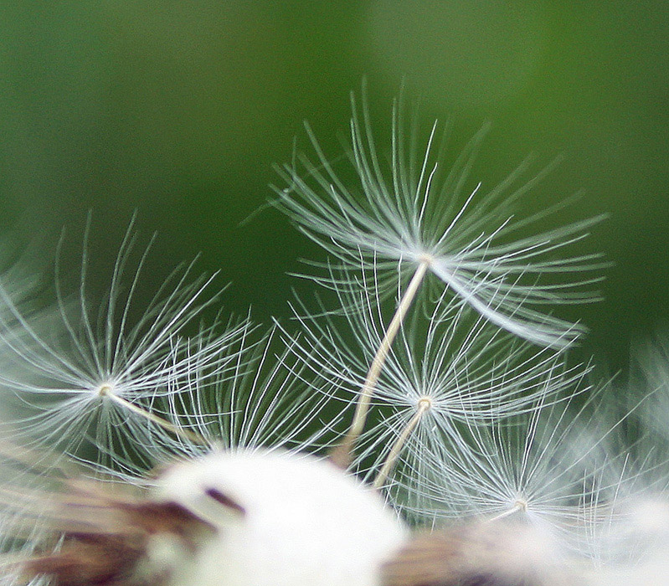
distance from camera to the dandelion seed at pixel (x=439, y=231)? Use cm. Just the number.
5.2
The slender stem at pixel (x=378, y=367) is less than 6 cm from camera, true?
Yes
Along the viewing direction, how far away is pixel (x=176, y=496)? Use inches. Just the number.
1.5
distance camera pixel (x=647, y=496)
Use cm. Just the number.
4.7
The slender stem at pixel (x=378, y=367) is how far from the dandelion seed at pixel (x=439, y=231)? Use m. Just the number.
0.010
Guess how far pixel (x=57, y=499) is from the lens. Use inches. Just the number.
1.5
